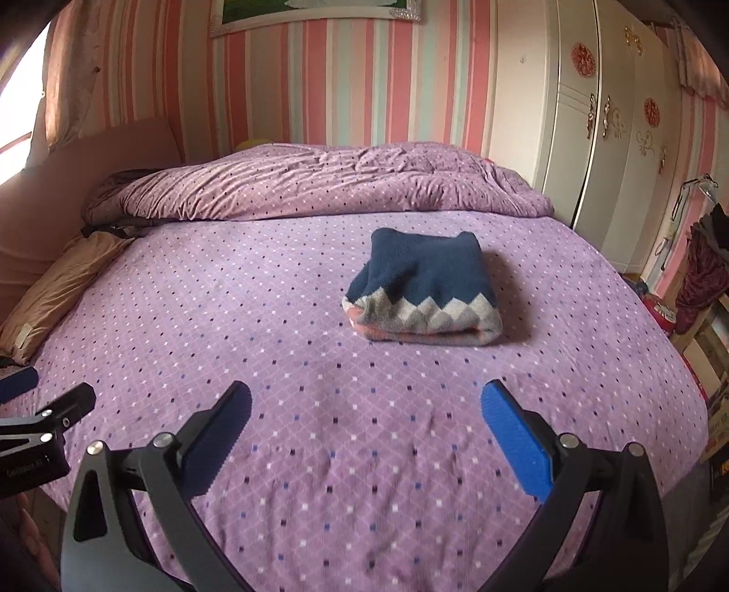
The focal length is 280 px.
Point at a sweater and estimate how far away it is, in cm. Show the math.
Location: (421, 291)
Edge pixels: (350, 283), (493, 290)
Apparent size = sqrt((493 - 350)^2 + (290 - 283)^2) = 143 px
Real size: about 26.3 cm
Distance = focal length * real size / apparent size = 280 * 26.3 / 143 = 51.5 cm
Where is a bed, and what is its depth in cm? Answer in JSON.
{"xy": [318, 501], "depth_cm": 26.1}
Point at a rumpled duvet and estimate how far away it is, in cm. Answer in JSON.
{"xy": [318, 186], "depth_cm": 87.7}
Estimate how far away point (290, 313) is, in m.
0.522
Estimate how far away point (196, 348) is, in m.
0.435
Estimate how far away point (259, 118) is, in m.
1.448
